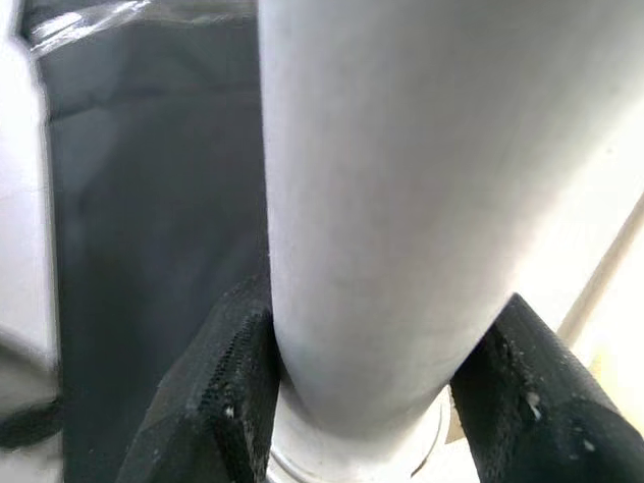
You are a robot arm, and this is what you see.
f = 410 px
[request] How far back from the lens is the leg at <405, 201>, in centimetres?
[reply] 5.8 cm
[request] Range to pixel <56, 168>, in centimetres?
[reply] 23.6 cm
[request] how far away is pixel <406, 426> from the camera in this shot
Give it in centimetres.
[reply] 8.0 cm
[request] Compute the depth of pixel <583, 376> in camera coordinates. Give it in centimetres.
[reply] 6.1 cm
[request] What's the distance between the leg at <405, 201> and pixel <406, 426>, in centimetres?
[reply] 4.7 cm
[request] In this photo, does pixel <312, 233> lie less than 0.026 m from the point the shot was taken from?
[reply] no
